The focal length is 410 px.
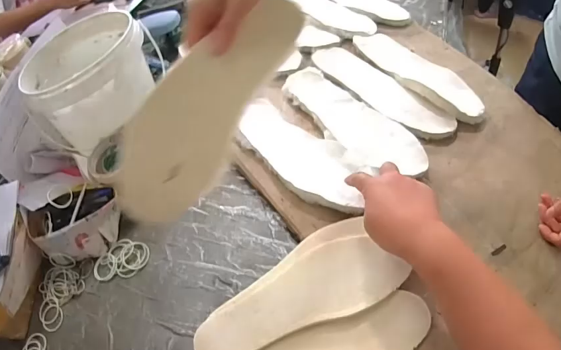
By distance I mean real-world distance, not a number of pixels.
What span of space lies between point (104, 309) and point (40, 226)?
0.588 ft

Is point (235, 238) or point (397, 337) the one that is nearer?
point (397, 337)

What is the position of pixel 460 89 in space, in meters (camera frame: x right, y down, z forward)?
(0.283, -0.153, 0.606)

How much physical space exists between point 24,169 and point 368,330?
585mm

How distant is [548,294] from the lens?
41.7 cm

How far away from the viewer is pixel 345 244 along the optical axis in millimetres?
476

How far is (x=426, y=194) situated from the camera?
1.312 feet

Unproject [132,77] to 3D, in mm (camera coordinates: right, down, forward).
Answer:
(-227, -164, 601)

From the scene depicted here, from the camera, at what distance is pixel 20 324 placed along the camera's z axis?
0.48m

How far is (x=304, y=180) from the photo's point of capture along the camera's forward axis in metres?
0.54

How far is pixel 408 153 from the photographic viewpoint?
0.55m

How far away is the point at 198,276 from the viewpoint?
20.25 inches

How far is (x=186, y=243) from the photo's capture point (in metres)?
0.55

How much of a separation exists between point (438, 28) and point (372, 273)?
1.948 feet

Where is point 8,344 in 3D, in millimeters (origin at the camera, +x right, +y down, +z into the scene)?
(-434, 236, 496)

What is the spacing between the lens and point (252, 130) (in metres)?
0.62

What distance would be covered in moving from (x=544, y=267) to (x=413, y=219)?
23.6 cm

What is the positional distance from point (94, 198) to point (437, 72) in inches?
22.79

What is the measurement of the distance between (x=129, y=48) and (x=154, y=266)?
1.080ft
